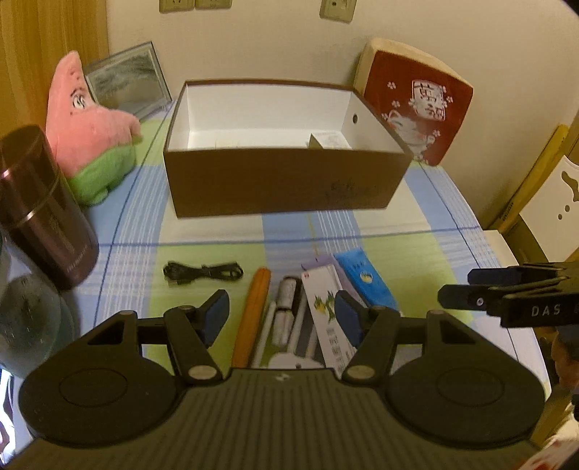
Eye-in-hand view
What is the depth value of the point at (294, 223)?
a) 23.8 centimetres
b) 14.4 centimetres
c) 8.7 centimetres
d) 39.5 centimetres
d
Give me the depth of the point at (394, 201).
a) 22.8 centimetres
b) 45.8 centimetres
b
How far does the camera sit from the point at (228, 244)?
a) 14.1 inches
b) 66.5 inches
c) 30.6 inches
a
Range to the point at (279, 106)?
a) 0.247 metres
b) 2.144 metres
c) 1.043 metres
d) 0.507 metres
d
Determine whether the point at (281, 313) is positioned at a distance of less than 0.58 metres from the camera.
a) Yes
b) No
a
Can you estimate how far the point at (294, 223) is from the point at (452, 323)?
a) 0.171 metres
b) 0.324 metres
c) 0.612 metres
b
